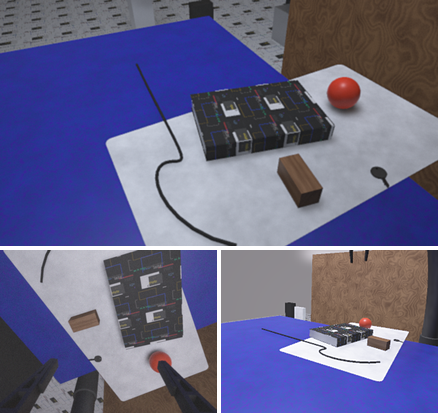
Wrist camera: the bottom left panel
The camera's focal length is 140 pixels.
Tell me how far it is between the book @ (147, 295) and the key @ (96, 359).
I get 255 mm.
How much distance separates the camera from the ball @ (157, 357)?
410 mm.
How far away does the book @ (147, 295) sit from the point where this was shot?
The camera is 344 mm from the book @ (147, 295).
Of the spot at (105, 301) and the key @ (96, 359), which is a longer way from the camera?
The more distant is the key @ (96, 359).
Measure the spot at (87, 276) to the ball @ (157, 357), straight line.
Roughly 298 mm in a straight line.
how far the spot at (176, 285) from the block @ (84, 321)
It comes to 242 mm.
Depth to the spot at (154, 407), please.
Looks like 652 mm.
